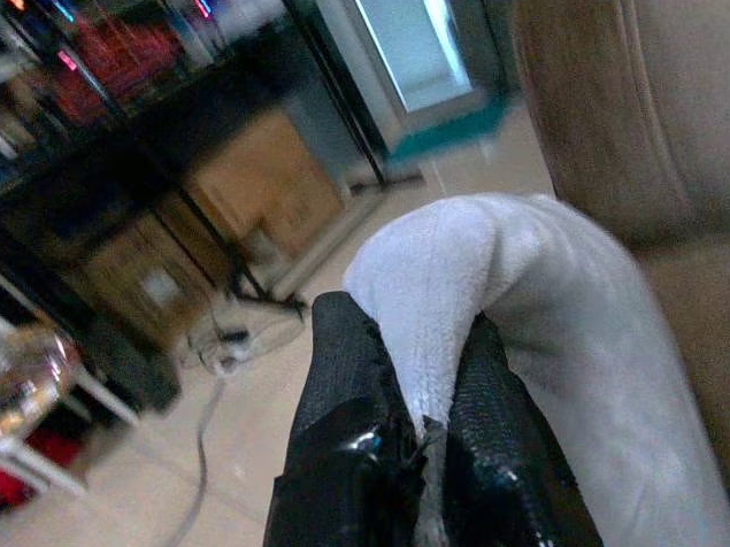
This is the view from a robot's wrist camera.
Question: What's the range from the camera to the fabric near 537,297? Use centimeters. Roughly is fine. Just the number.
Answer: 9

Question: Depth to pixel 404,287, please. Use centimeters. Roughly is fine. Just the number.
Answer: 7

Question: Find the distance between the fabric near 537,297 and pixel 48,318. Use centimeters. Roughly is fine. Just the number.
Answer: 129

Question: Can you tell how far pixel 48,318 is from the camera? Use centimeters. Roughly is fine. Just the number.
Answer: 111

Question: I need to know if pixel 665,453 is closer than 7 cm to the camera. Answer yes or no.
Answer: No

